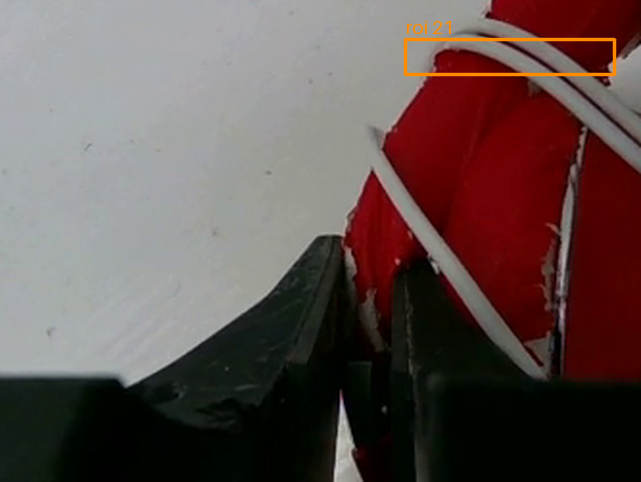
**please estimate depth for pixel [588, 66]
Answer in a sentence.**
It's 126 millimetres away.

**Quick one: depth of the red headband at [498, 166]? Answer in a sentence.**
It's roughly 120 millimetres from the lens.

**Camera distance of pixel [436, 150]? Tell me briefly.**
125 millimetres from the camera.

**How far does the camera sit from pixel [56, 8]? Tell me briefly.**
Close to 264 millimetres.

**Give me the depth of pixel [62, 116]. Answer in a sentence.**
The depth is 251 millimetres.

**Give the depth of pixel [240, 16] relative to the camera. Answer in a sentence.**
The camera is 255 millimetres from pixel [240, 16].

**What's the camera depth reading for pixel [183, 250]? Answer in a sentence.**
I'd estimate 232 millimetres.

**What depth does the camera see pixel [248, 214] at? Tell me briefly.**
234 millimetres.

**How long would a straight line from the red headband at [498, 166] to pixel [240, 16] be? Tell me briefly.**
160 millimetres

